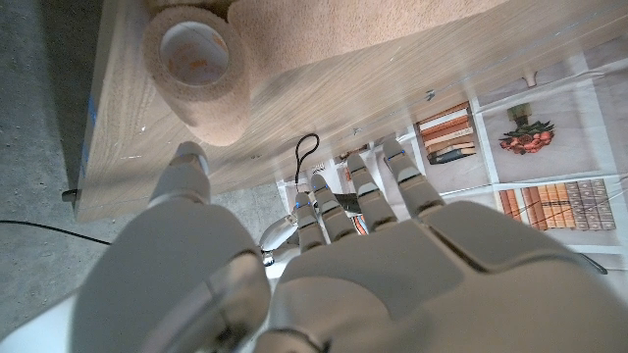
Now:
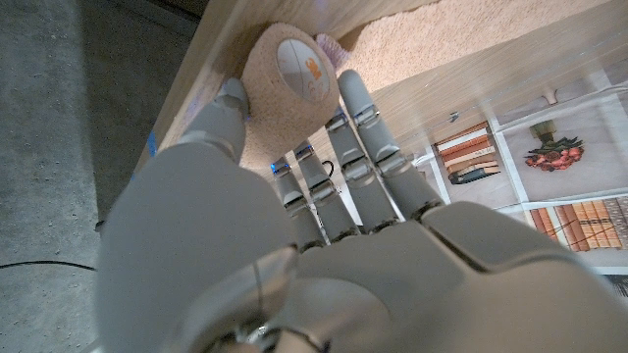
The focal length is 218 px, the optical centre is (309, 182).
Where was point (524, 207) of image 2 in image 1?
[494, 188]
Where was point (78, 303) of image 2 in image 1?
[52, 272]
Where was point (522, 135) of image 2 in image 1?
[500, 117]
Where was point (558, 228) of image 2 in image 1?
[523, 209]
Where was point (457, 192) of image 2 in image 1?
[434, 172]
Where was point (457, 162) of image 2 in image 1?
[437, 142]
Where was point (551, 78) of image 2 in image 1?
[531, 58]
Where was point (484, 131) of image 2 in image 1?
[464, 112]
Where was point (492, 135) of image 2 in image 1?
[471, 116]
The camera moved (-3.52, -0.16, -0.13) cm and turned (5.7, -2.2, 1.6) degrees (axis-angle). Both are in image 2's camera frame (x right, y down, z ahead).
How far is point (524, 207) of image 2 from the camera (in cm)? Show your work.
Match in image 1: (494, 188)
Lens distortion: small
With the camera's turn undone = (494, 188) rotated by (-5.7, 2.2, -1.6) degrees = (511, 205)
Parallax in x = 511 - 524 = -13 px
Pixels from centre = 511 - 309 = 202 px
Depth = (focal length * move right - pixels from centre * move ahead) / parallax = (218 * (-3.52) - 202 * (-0.13)) / (-13) = (-767.36 - (-26.26)) / (-13) = -741.1 / (-13) = 57.0 cm
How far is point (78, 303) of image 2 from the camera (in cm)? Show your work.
Match in image 1: (52, 272)
Lens distortion: small, but non-square pixels can throw off triangulation
Estimated depth ≈ 57.9 cm
